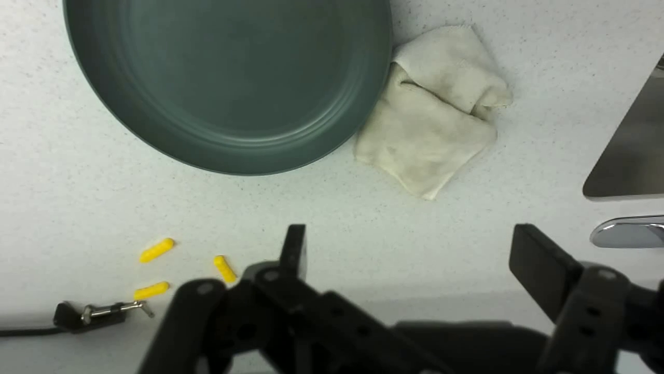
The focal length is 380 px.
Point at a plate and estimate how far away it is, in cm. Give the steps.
Location: (234, 68)
Edges: (92, 87), (384, 87)
Size in pixels = 384 - 92 = 292 px
Physical size ≈ 25.7 cm
Depth = focal length × physical size / size in pixels = 380 × 25.7 / 292 = 33.4 cm
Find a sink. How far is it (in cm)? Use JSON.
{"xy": [635, 155], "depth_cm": 48.8}
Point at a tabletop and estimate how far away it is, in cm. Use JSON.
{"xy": [332, 208], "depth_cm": 48.6}
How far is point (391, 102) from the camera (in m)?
0.365
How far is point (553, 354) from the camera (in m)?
0.075
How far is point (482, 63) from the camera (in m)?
0.359
